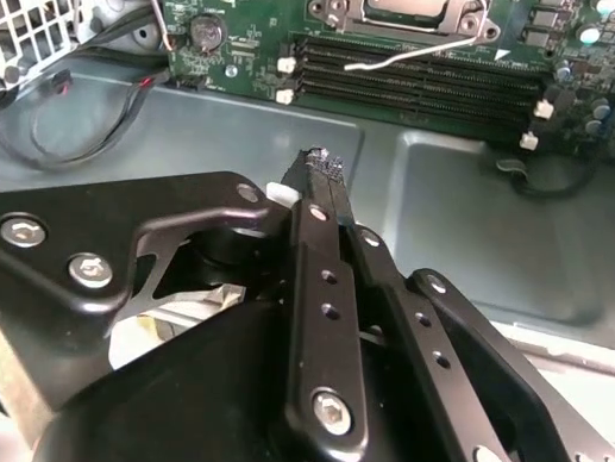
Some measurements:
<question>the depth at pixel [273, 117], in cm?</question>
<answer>29.2 cm</answer>
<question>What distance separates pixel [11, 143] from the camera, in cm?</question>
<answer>24.0 cm</answer>
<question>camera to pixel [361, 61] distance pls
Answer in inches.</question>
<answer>10.6 in</answer>
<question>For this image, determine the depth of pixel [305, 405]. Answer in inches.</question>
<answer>2.5 in</answer>
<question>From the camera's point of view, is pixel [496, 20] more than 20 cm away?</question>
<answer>yes</answer>
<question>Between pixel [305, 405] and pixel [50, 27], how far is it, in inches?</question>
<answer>11.7 in</answer>
